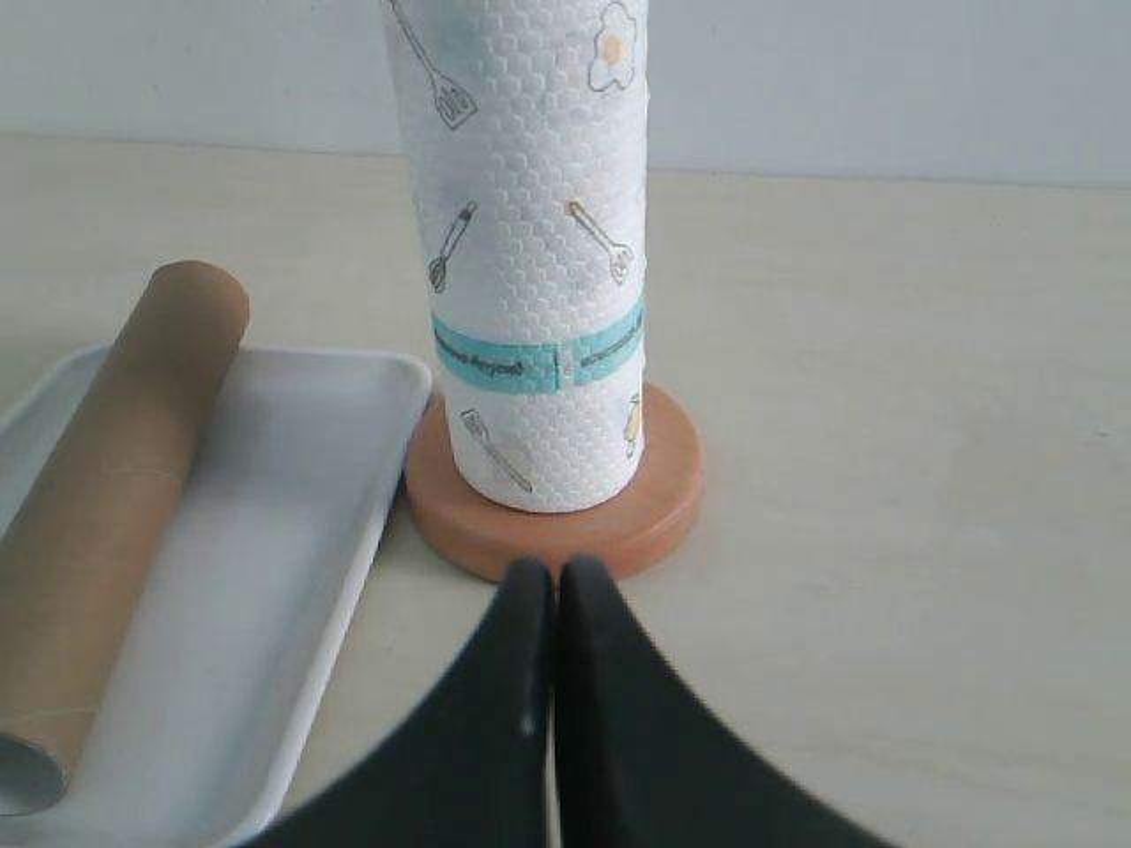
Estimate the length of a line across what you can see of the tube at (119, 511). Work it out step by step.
Actual span ~ 5.0 cm
Edges: (35, 479), (167, 530)
Apparent span = sqrt((167 - 35)**2 + (530 - 479)**2) = 142 px
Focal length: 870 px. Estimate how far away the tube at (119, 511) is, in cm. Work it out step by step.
Depth = focal length * actual span / apparent span = 870 * 5.0 / 142 = 30.6 cm
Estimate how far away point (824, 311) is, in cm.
49.4
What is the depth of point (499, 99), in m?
0.22
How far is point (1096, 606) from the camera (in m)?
0.32
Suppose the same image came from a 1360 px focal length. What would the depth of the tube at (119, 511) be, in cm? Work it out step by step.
Depth = focal length * actual span / apparent span = 1360 * 5.0 / 142 = 47.9 cm
